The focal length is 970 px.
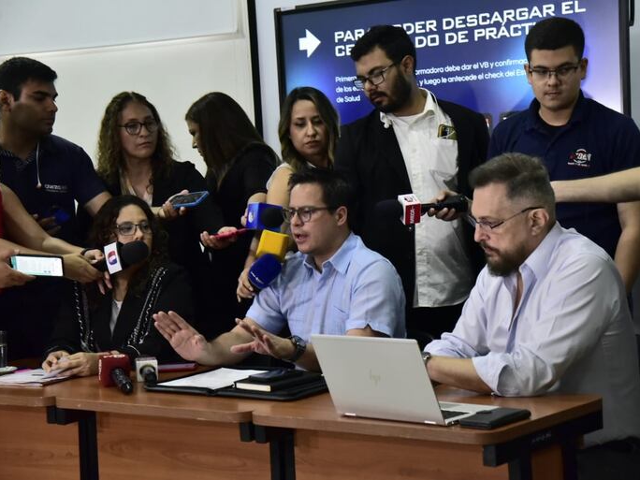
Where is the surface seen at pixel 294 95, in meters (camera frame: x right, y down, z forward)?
(-0.11, -0.61, 4.12)

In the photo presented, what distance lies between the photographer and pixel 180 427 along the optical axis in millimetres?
2743

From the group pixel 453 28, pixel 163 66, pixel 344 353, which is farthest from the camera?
pixel 163 66

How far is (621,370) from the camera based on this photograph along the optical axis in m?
2.60

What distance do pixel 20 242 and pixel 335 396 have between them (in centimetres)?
188

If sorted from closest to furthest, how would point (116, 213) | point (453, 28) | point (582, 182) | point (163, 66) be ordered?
point (582, 182) < point (116, 213) < point (453, 28) < point (163, 66)

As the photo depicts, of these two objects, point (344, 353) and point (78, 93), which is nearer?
point (344, 353)

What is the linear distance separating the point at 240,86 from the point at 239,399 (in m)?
2.89

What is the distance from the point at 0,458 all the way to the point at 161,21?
10.1 feet

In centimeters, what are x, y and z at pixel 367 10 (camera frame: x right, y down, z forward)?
(23, -113, 479)

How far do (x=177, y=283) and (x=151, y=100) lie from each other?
2253 mm

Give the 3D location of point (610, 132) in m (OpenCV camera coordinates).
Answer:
(1.02, -0.38, 3.38)

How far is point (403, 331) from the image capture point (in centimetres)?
331

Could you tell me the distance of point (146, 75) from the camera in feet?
18.3

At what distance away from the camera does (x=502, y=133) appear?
3559 millimetres

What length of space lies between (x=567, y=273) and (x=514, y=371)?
12.1 inches

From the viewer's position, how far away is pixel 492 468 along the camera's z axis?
2218mm

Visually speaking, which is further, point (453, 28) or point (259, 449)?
point (453, 28)

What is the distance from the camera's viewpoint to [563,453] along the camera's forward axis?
2.34 metres

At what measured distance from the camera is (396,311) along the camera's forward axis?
10.7 feet

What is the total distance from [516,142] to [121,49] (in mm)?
2909

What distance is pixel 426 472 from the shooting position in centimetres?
230

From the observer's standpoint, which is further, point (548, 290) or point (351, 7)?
point (351, 7)
